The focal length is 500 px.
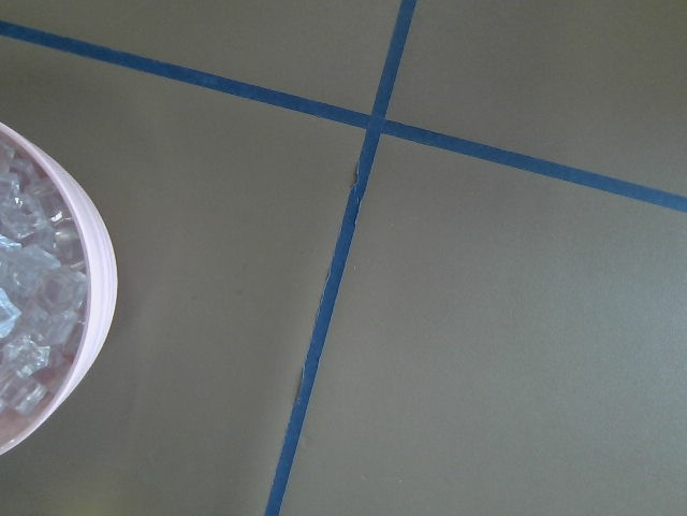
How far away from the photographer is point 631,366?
1.152ft

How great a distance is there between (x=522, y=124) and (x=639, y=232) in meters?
0.112

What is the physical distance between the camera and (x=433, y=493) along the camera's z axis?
1.167 ft

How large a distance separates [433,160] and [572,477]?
247mm

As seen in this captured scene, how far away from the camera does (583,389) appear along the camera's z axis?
0.352 meters

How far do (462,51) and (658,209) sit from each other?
0.580 feet

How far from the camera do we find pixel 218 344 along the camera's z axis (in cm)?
35.6

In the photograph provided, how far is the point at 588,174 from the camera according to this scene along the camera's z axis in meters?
0.347

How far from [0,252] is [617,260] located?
1.317ft

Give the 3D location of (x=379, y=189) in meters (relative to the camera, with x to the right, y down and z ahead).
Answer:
(0.024, -0.047, 0.351)

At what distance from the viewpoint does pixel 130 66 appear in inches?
13.81

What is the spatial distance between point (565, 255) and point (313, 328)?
0.606 feet

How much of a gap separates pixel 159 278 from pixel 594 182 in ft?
1.033

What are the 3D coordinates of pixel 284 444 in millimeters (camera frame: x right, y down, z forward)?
(-43, 135, 357)

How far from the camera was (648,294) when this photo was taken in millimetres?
349

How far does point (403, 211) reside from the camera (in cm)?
35.1

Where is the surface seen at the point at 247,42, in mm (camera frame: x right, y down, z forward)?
(-69, -150, 349)

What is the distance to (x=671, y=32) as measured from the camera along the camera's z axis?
1.127ft
